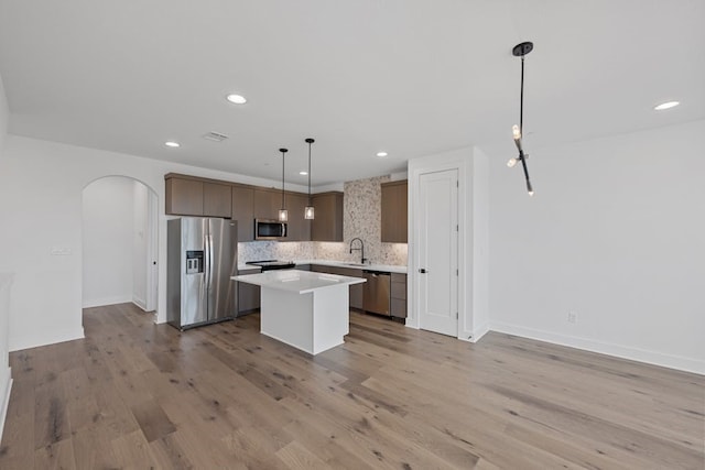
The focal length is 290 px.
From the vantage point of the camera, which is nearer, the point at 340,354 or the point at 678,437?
the point at 678,437

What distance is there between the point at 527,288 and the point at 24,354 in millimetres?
6401

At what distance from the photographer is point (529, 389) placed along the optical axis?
277 centimetres

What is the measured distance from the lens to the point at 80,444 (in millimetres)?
2021

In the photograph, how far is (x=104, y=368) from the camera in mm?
3135

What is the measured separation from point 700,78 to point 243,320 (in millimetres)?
5860

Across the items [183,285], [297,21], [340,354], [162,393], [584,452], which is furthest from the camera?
[183,285]

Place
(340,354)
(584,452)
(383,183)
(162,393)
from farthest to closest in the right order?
(383,183) → (340,354) → (162,393) → (584,452)

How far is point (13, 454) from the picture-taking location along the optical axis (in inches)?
75.6

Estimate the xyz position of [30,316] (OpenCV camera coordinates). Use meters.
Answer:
(-4.05, 1.02, 3.70)

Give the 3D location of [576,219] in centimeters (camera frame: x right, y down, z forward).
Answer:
(288, -20, 378)

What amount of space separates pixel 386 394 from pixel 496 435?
0.91 metres

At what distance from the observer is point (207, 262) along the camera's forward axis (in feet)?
15.4

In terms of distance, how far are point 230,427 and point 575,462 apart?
7.72ft

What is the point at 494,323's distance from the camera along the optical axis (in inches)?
175

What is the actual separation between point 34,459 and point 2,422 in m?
0.64

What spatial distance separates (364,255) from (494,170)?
2.88 meters

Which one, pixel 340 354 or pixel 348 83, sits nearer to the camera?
pixel 348 83

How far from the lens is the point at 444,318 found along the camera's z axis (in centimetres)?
424

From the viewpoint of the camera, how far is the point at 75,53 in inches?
77.0

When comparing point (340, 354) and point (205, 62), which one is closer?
point (205, 62)

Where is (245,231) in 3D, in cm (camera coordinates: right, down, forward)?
(-202, -6, 554)

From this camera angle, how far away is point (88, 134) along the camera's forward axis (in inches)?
139
